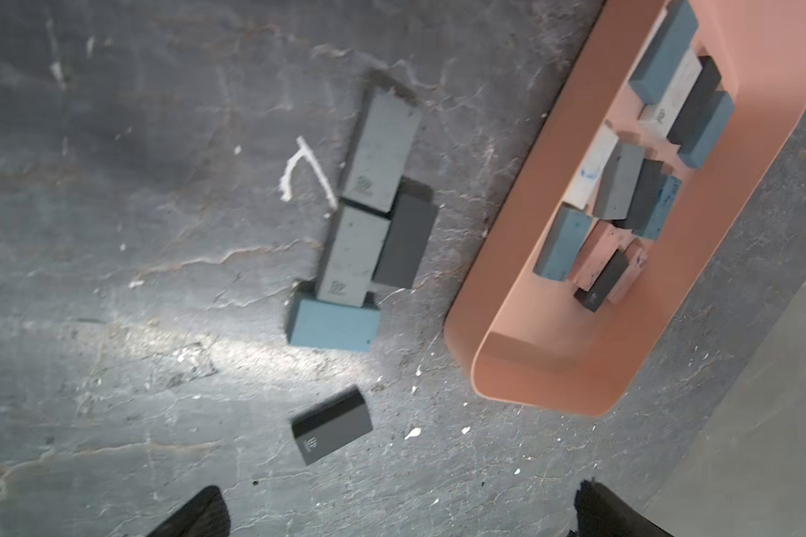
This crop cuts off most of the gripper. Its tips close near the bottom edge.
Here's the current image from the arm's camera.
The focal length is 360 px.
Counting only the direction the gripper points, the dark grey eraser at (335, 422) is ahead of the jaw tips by 9.6 centimetres.
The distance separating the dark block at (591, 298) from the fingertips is 23.4 centimetres.
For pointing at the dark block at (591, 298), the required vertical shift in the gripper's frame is down.
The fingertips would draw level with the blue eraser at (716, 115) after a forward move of 22.0 centimetres.
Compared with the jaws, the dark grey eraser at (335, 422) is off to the left.
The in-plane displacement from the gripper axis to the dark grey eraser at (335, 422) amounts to 4.0 centimetres left and 6.3 centimetres down.
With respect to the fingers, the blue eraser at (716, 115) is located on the right.
